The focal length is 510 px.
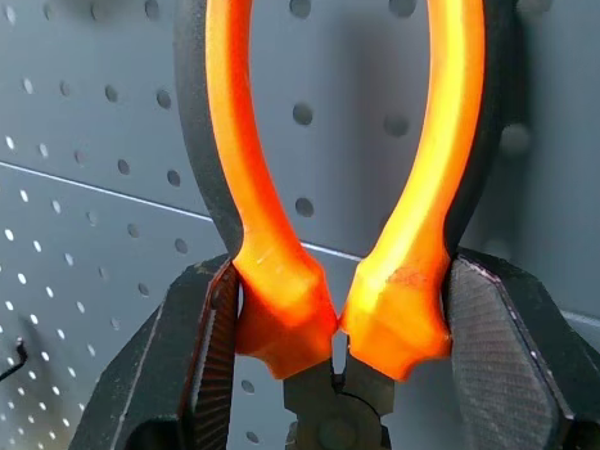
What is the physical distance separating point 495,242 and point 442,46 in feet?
0.181

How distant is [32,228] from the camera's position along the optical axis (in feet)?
0.755

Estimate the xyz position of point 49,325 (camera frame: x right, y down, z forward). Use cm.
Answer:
(-12.8, 5.2, 25.5)

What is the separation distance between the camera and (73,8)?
166mm

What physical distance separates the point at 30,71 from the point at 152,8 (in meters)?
0.071

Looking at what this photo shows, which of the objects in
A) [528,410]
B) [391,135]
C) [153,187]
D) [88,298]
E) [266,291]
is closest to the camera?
[528,410]

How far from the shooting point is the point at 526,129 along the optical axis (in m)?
0.107

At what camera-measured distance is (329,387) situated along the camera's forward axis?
0.092 metres

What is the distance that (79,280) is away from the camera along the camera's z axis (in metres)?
0.224

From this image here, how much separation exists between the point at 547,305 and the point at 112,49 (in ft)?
0.492

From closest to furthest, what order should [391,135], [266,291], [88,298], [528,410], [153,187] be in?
[528,410]
[266,291]
[391,135]
[153,187]
[88,298]

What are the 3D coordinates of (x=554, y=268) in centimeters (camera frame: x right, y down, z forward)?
(5.8, 1.0, 11.7)

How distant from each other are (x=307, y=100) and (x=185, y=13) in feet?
0.194

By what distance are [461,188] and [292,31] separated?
0.070 m

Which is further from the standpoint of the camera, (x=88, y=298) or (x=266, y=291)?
(x=88, y=298)

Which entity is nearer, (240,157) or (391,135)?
(240,157)

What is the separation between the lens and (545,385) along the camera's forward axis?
0.061 meters

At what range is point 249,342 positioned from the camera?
89 millimetres

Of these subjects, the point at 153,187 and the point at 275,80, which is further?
the point at 153,187

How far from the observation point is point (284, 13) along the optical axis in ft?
0.421

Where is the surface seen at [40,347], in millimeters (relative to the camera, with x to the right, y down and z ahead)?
(-142, 67, 272)

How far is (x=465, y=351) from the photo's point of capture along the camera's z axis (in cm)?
8.3

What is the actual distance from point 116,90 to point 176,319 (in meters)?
0.124
